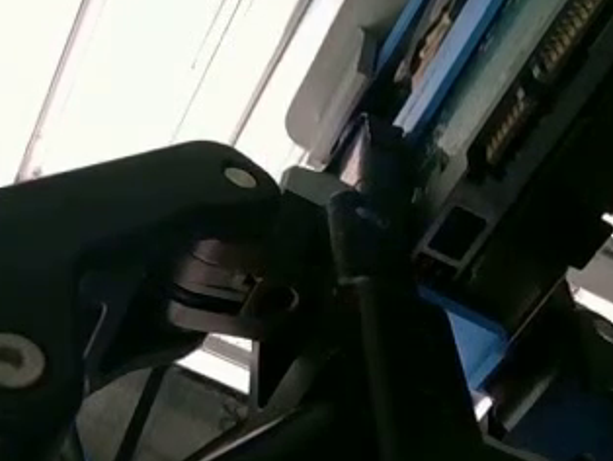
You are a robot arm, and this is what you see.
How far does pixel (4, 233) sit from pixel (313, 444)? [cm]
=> 3.9
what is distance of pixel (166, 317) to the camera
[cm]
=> 10.6
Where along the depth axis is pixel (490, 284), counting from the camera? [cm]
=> 11.3
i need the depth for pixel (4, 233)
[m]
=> 0.084
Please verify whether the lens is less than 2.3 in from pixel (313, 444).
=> No
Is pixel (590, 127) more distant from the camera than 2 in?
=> Yes
